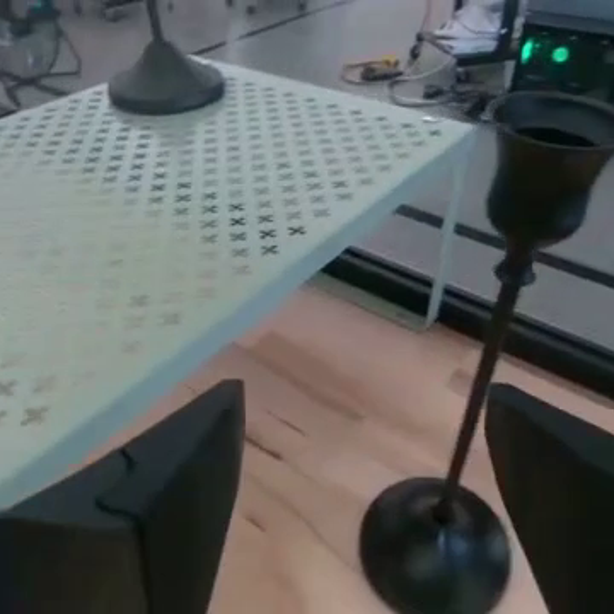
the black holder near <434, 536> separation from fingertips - 16 cm.
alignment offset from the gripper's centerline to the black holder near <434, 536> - 4 cm right, 12 cm down.
